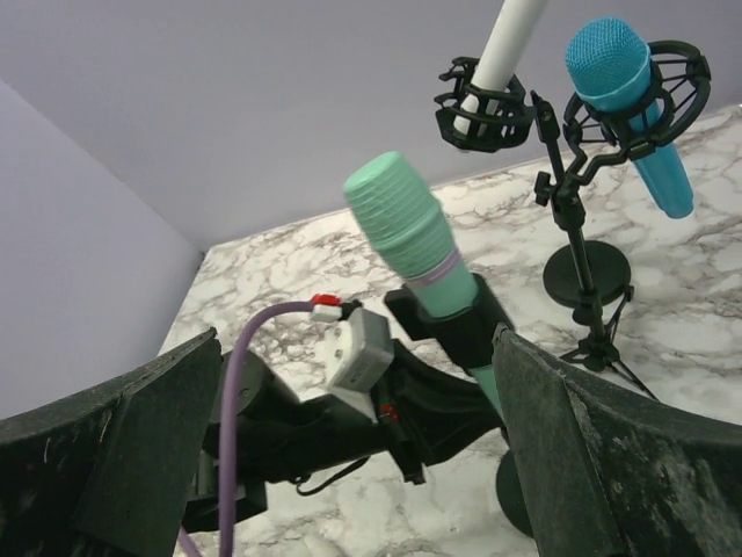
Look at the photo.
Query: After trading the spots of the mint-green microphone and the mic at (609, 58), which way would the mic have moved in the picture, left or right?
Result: Left
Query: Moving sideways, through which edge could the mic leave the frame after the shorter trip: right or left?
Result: Right
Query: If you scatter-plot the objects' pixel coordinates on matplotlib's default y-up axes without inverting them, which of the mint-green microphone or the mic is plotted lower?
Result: The mic
